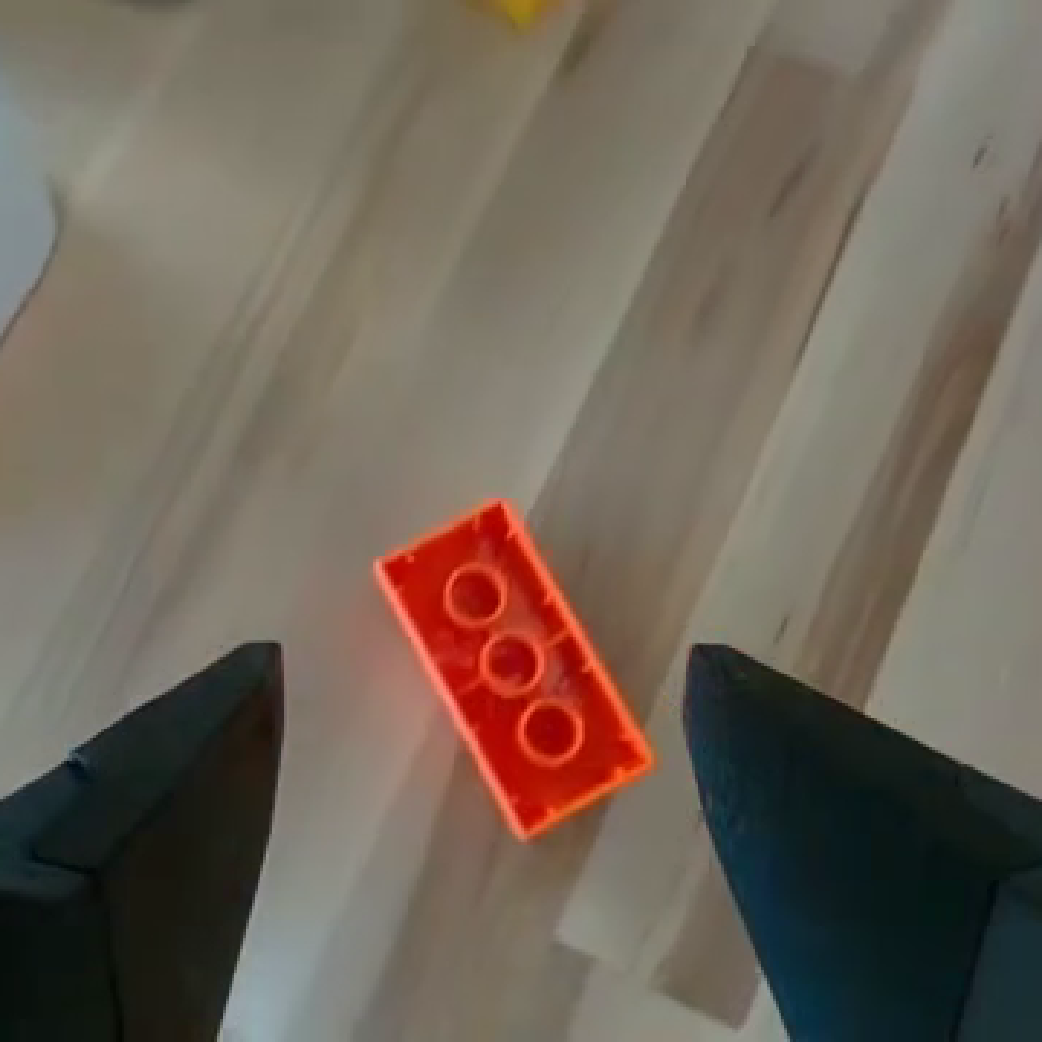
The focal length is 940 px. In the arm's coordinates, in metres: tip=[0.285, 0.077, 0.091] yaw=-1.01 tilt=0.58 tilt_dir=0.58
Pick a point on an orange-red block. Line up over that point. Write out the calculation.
Orange-red block: at (513, 667)
Where the gripper would land: (471, 717)
Gap right in the image: about 0.009 m
Gap up in the image: about 0.010 m
Image right, in the arm's axes = (cos(yaw), sin(yaw)) = (cos(-1.01), sin(-1.01)) = (0.532, -0.847)
Image up, in the arm's axes = (-sin(yaw), cos(yaw)) = (0.847, 0.532)
Move = gap right * image right + gap up * image up = 0.009 * (0.532, -0.847) + 0.010 * (0.847, 0.532) = (0.013, -0.002) m
New position = tip + move = (0.285, 0.077) + (0.013, -0.002) = (0.298, 0.075) m
Length of the move = sqrt(0.013^2 + (-0.002)^2) = 0.013 m
Lined up before the move (within 0.02 m)? 0.013 < 0.02, so yes
